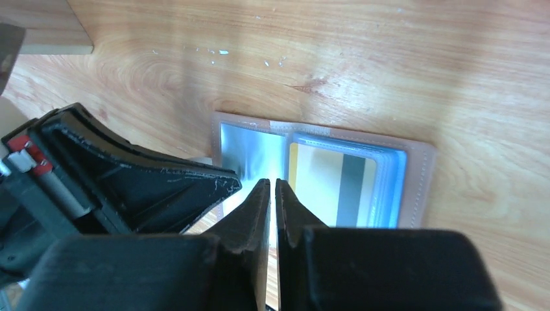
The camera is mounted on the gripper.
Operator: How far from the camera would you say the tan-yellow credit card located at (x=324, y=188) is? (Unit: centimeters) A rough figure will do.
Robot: 18
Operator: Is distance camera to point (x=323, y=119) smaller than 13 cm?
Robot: Nope.
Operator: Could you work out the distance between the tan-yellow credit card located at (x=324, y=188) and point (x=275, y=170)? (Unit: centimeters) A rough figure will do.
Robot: 4
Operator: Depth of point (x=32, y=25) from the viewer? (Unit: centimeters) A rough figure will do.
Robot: 26
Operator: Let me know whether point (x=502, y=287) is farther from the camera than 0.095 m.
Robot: Yep.
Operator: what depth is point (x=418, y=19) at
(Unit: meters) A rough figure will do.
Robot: 0.13
